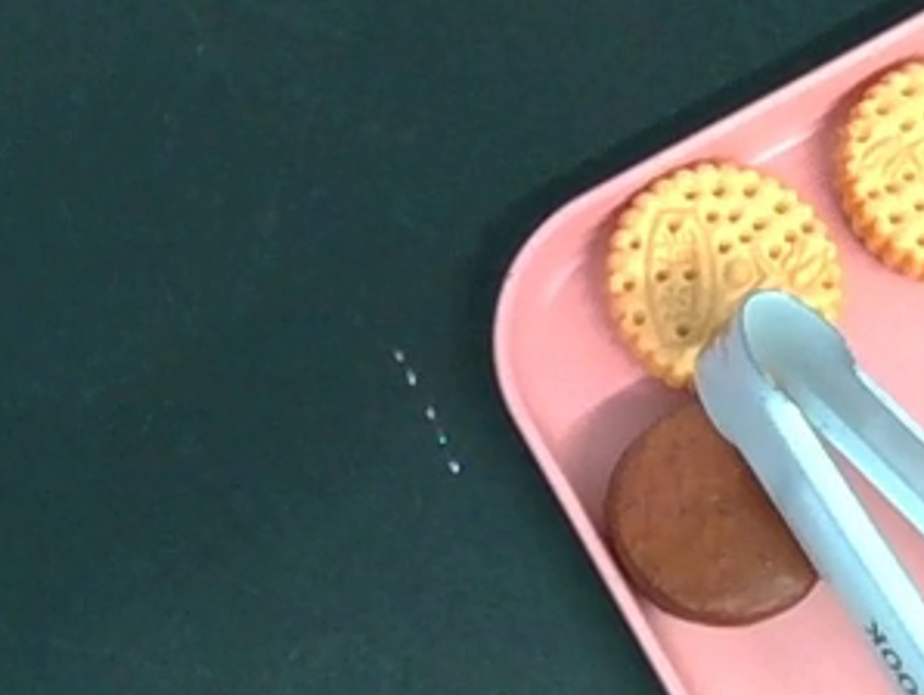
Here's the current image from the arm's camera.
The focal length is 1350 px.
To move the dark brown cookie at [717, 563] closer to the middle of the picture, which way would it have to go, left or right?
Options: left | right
left
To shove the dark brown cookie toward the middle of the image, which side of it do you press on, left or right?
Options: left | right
right
